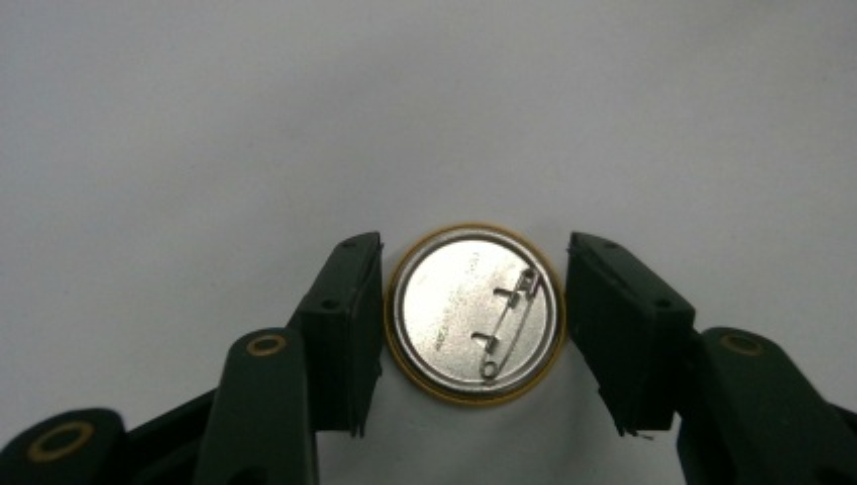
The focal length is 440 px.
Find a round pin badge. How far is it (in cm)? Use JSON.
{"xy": [471, 312], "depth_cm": 9.2}
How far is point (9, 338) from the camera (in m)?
0.11
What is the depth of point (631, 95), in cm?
13.2
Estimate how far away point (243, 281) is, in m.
0.11
